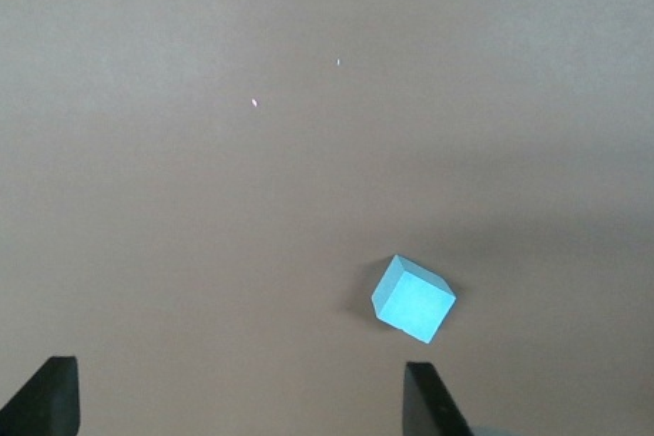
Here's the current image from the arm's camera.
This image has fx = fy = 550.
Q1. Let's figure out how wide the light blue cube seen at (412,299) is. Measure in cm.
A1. 8.1 cm

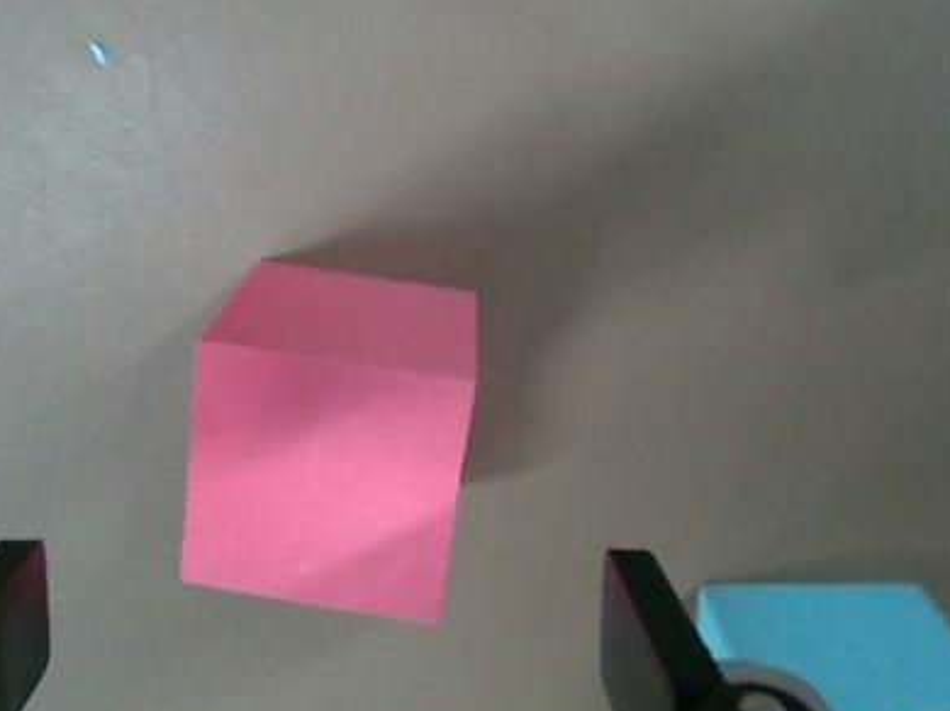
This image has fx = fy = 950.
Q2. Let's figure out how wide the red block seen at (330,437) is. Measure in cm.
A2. 5.8 cm

